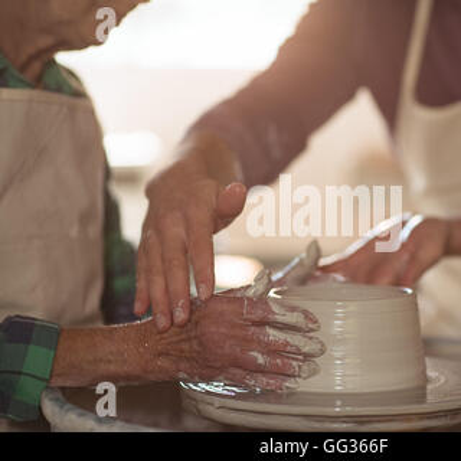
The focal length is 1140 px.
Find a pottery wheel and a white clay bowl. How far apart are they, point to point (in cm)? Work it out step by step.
Pottery wheel: pixel (359, 409), depth ≈ 105.3 cm
White clay bowl: pixel (362, 336), depth ≈ 113.3 cm
Difference across the image ≈ 6.1 cm
Depth difference = 113.3 − 105.3 = 8.0 cm
Distance = √(difference across the image² + depth difference²) = √(6.1² + 8.0²) = 10.1 cm
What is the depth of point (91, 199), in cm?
135.1
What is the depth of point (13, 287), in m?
1.218
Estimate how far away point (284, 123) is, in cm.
165.4
